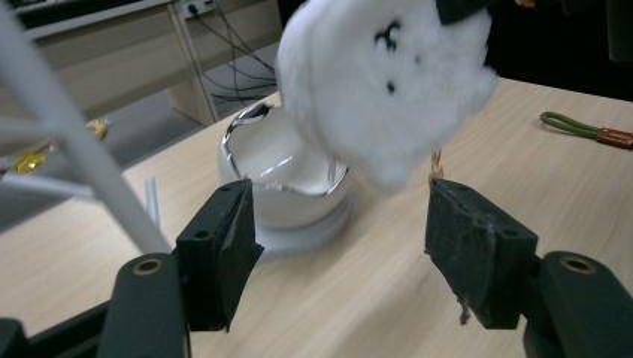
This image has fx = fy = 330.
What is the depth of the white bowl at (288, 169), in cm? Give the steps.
Physical span ~ 15.0 cm
Edges: (245, 109), (324, 242)
Span in the image = sqrt((324 - 245)**2 + (242 - 109)**2) = 155 px
Distance = focal length * physical span / span in the image = 330 * 15.0 / 155 = 31.9 cm
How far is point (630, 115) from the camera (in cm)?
43.1
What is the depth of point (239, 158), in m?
0.281
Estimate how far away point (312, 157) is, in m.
0.305
